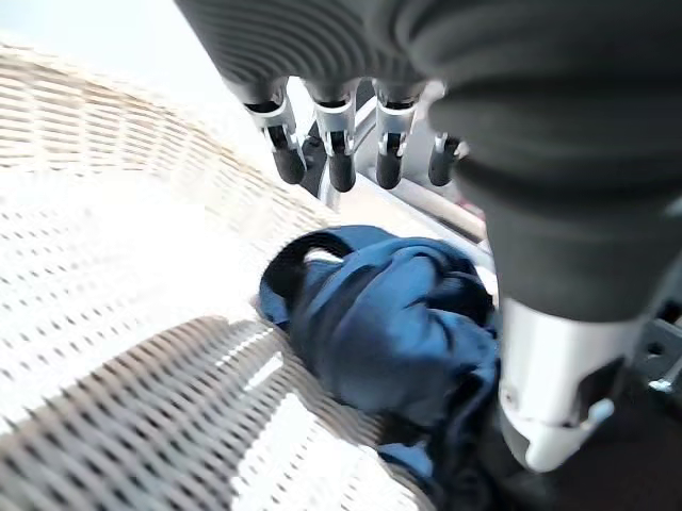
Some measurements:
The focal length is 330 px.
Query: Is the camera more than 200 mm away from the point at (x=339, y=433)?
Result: no
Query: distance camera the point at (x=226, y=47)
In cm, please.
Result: 7.6 cm
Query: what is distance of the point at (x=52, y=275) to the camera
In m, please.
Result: 0.140 m
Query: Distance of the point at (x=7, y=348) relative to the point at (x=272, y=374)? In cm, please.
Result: 10.2 cm
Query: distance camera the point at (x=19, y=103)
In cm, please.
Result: 16.9 cm
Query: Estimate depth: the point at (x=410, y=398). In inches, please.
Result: 6.2 in
